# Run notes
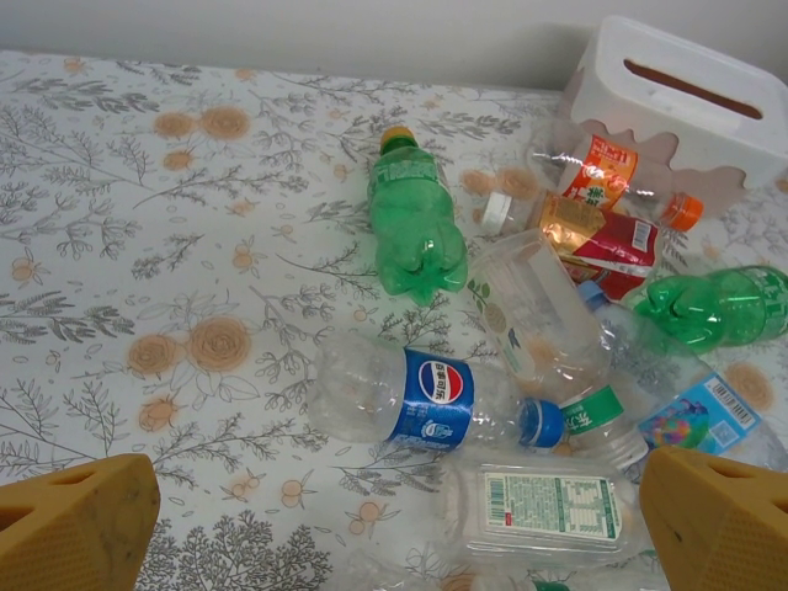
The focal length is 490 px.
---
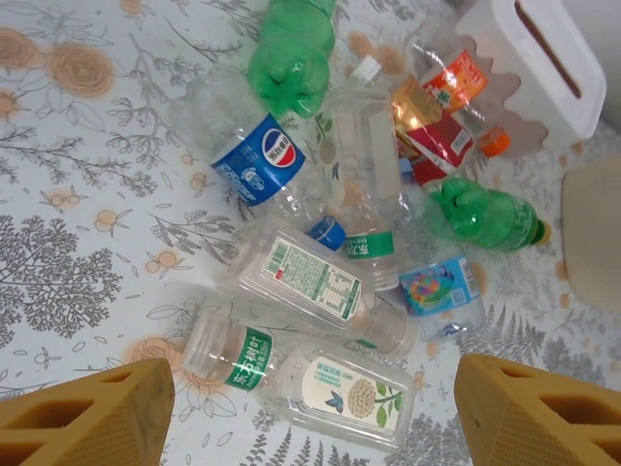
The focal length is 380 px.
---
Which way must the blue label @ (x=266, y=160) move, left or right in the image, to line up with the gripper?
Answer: right
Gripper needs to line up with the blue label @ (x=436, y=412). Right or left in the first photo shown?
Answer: right
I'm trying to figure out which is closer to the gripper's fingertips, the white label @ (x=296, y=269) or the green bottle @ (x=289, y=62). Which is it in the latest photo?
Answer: white label
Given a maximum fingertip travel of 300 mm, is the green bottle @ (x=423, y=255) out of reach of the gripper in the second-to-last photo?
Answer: no
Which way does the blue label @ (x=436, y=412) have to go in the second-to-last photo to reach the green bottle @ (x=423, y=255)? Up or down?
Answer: up
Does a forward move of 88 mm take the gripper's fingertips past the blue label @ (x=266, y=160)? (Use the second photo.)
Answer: no
